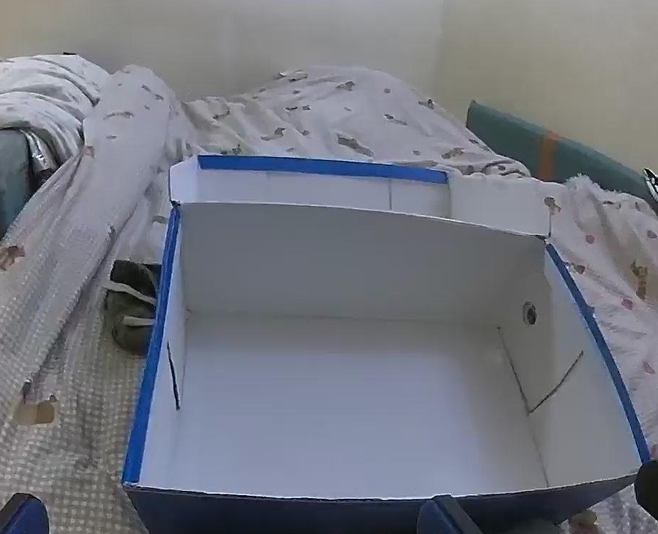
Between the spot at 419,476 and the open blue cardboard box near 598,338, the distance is 185 mm.
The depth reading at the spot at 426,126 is 1388 mm.
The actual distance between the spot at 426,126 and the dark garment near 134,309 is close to 1211 mm.
